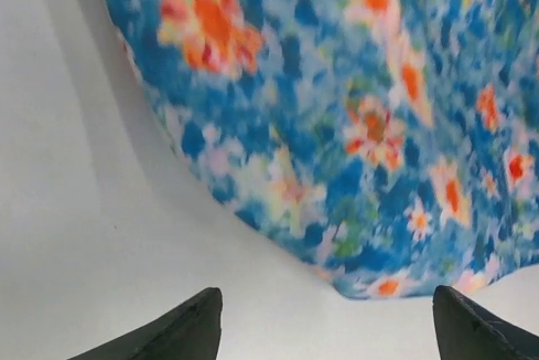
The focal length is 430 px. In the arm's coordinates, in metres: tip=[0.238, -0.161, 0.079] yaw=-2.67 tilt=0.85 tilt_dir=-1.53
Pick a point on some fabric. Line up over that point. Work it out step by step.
Fabric: at (420, 134)
Where the gripper would land: (267, 261)
Offset right in the image ≈ 0.067 m
Offset up in the image ≈ 0.060 m
Image right, in the arm's axes = (cos(yaw), sin(yaw)) = (cos(-2.67), sin(-2.67)) = (-0.891, -0.454)
Image up, in the arm's axes = (-sin(yaw), cos(yaw)) = (0.454, -0.891)
Move = offset right × image right + offset up × image up = 0.067 × (-0.891, -0.454) + 0.060 × (0.454, -0.891) = (-0.032, -0.084) m
Goal = tip + move = (0.238, -0.161) + (-0.032, -0.084) = (0.206, -0.245) m
Distance to move = √((-0.032)² + (-0.084)²) = 0.090 m
Lined up already (within 0.02 m)? 0.090 ≥ 0.02, so no
